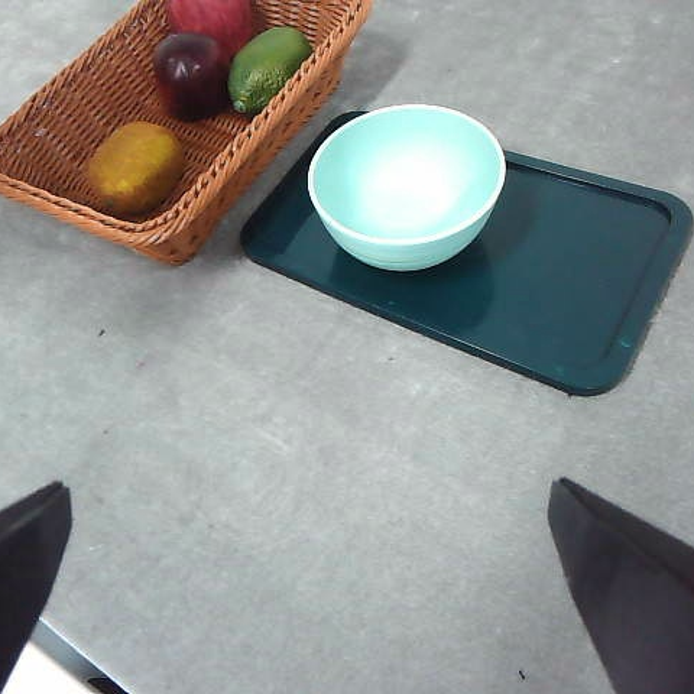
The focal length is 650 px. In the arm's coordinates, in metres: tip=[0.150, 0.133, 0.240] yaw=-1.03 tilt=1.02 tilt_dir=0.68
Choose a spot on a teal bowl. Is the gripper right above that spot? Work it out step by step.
Teal bowl: pixel (407, 184)
Spot straight below the gripper: (410, 692)
Gap right in the image ≈ 0.025 m
Gap up in the image ≈ 0.308 m
Image right, in the arm's axes = (cos(yaw), sin(yaw)) = (cos(-1.03), sin(-1.03)) = (0.515, -0.857)
Image up, in the arm's axes = (-sin(yaw), cos(yaw)) = (0.857, 0.515)
Move = gap right · image right + gap up · image up = 0.025 · (0.515, -0.857) + 0.308 · (0.857, 0.515) = (0.277, 0.137) m
Goal = tip + move = (0.150, 0.133) + (0.277, 0.137) = (0.427, 0.270) m
Distance to move = √(0.277² + 0.137²) = 0.309 m
Lined up (within 0.02 m)? 0.309 ≥ 0.02, so no
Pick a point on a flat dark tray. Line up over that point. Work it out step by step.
Flat dark tray: pixel (589, 275)
Spot straight below the gripper: (410, 692)
Gap right in the image ≈ 0.129 m
Gap up in the image ≈ 0.226 m
Image right, in the arm's axes = (cos(yaw), sin(yaw)) = (cos(-1.03), sin(-1.03)) = (0.515, -0.857)
Image up, in the arm's axes = (-sin(yaw), cos(yaw)) = (0.857, 0.515)
Move = gap right · image right + gap up · image up = 0.129 · (0.515, -0.857) + 0.226 · (0.857, 0.515) = (0.260, 0.006) m
Goal = tip + move = (0.150, 0.133) + (0.260, 0.006) = (0.410, 0.139) m
Distance to move = √(0.260² + 0.006²) = 0.260 m
Lined up before moving (within 0.02 m)? 0.260 ≥ 0.02, so no
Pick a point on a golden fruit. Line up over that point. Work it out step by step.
Golden fruit: pixel (135, 166)
Spot straight below the gripper: (410, 692)
Gap right in the image ≈ -0.156 m
Gap up in the image ≈ 0.314 m
Image right, in the arm's axes = (cos(yaw), sin(yaw)) = (cos(-1.03), sin(-1.03)) = (0.515, -0.857)
Image up, in the arm's axes = (-sin(yaw), cos(yaw)) = (0.857, 0.515)
Move = gap right · image right + gap up · image up = -0.156 · (0.515, -0.857) + 0.314 · (0.857, 0.515) = (0.189, 0.295) m
Goal = tip + move = (0.150, 0.133) + (0.189, 0.295) = (0.339, 0.428) m
Distance to move = √(0.189² + 0.295²) = 0.350 m
Lined up before moving (within 0.02 m)? 0.350 ≥ 0.02, so no
